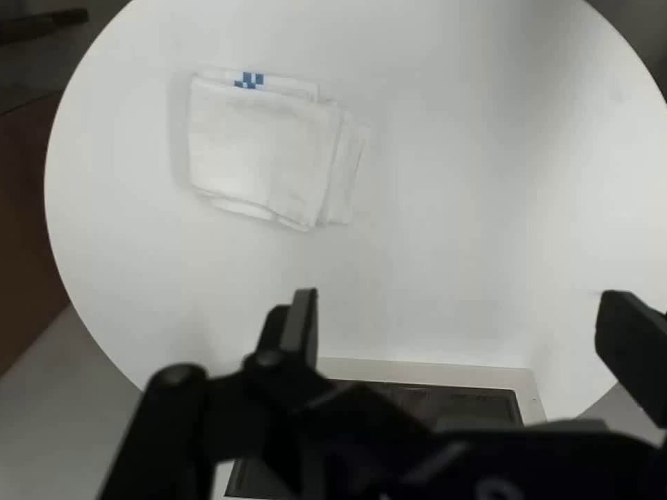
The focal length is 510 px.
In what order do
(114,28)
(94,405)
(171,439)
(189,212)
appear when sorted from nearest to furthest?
1. (171,439)
2. (114,28)
3. (189,212)
4. (94,405)

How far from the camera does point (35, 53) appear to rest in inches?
55.83

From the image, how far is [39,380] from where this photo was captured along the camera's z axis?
1372mm

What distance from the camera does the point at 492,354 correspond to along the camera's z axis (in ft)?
2.638

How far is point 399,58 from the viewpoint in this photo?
0.580 m

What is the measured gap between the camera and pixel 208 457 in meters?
0.105

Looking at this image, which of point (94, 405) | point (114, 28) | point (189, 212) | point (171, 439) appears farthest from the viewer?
point (94, 405)

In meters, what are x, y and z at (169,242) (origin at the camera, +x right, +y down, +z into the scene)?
(-0.242, -0.011, 0.772)

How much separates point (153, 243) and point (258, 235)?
0.533 feet

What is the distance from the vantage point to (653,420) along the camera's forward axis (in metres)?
0.129

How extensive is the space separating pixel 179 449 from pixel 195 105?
551mm

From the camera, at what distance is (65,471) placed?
1161mm

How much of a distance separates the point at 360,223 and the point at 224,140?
8.55 inches

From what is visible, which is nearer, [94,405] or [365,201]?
[365,201]

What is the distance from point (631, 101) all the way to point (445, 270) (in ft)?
1.033

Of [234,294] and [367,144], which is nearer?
[367,144]

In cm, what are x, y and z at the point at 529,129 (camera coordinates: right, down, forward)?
(23.7, -14.6, 60.5)

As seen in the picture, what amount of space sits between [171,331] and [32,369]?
2.545ft

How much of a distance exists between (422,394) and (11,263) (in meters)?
1.048

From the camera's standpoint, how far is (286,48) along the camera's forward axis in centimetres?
59.3

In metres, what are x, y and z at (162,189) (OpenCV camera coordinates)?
(-0.237, -0.084, 0.723)

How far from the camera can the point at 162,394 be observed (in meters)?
0.101
